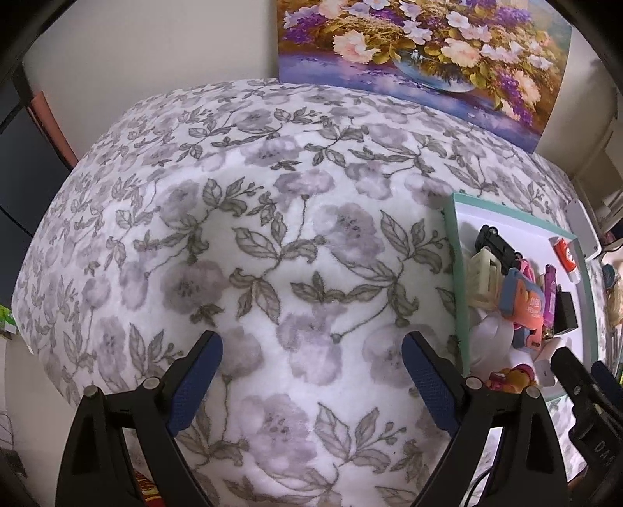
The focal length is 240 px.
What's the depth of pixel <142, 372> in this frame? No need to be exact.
7 in
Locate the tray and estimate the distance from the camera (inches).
<460, 273>, 7 in
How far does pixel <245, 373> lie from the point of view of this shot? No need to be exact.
7 in
